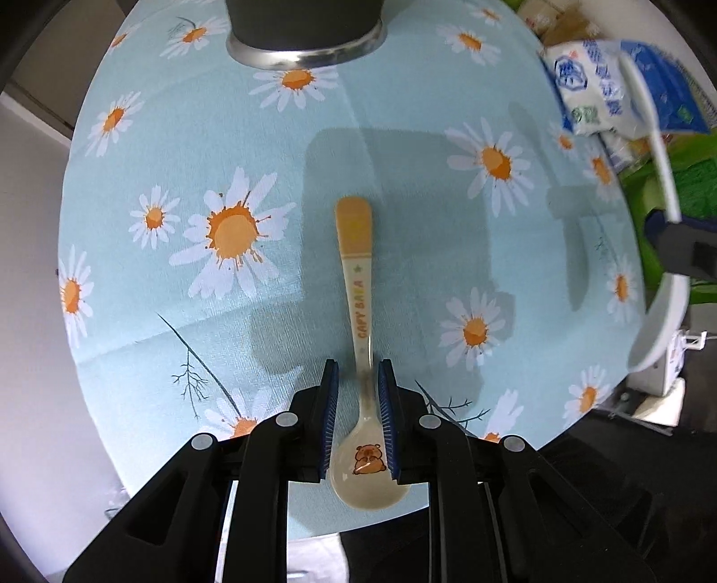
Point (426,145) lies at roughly 5.3 in from the camera.
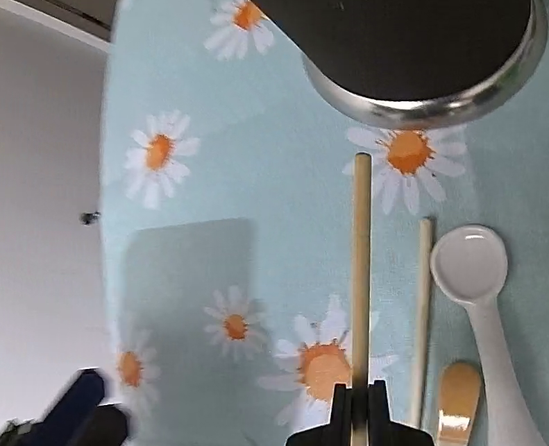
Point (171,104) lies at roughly 10.0 in from the camera.
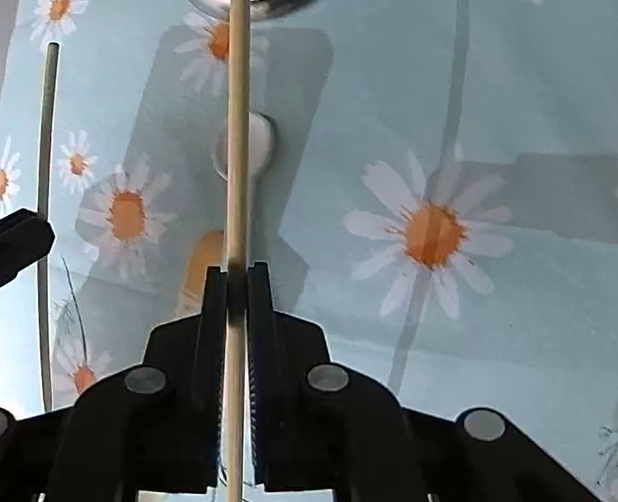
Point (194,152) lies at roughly 9.2 in from the camera.
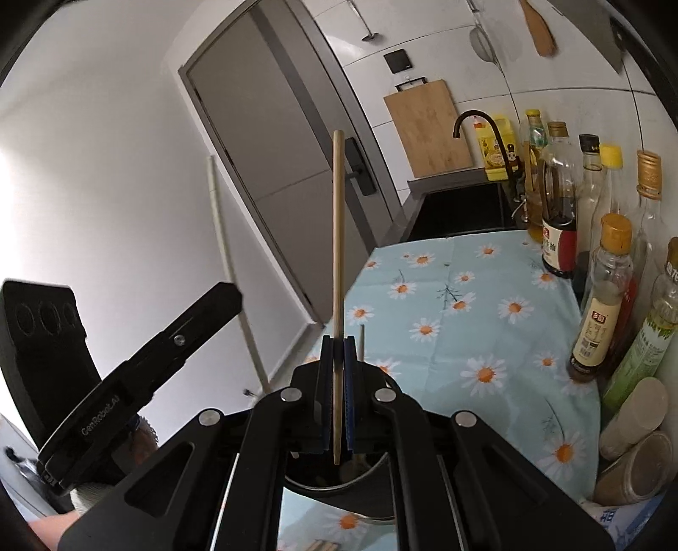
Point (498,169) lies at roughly 29.1 in from the camera.
